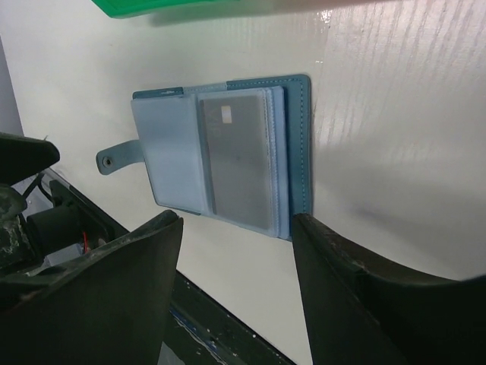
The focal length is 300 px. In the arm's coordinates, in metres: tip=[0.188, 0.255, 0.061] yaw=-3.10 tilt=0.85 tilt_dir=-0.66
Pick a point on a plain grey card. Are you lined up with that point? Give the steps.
Plain grey card: at (233, 118)
Where the gripper would land if lowered straight down: (284, 191)
Gap right in the picture ≈ -0.039 m
Gap up in the picture ≈ 0.041 m
Picture right, in the arm's axes = (cos(yaw), sin(yaw)) = (cos(-3.10), sin(-3.10)) = (-0.999, -0.042)
Picture up, in the arm's axes = (-sin(yaw), cos(yaw)) = (0.042, -0.999)
Move = gap right × picture right + gap up × picture up = -0.039 × (-0.999, -0.042) + 0.041 × (0.042, -0.999) = (0.041, -0.039) m
Goal = tip + move = (0.188, 0.255) + (0.041, -0.039) = (0.229, 0.216) m
Distance to move = √(0.041² + (-0.039)²) = 0.057 m
Lined up (within 0.02 m)? 0.057 ≥ 0.02, so no
